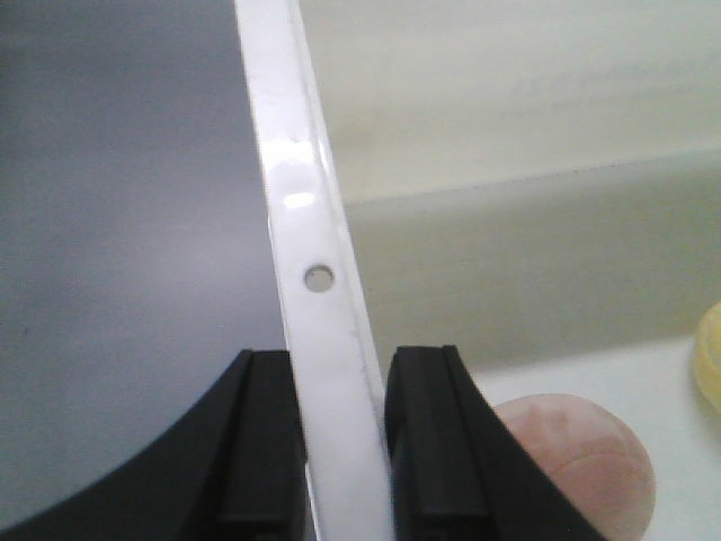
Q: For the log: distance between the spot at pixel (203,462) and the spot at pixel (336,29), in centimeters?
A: I get 19.1 centimeters.
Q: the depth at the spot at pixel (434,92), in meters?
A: About 0.283 meters.
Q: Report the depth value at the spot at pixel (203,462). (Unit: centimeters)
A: 7.4 centimeters.
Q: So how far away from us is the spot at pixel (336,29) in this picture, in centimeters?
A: The camera is 22.6 centimeters from the spot at pixel (336,29).
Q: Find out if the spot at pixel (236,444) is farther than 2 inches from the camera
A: yes
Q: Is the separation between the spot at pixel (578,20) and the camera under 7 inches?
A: no
